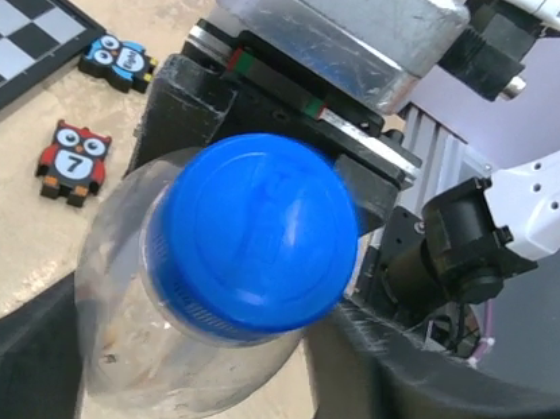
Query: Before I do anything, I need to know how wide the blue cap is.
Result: My estimate is 1.2 in.
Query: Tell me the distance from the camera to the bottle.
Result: That's 2.9 in.
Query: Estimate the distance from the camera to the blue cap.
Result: Estimated at 2.9 in.
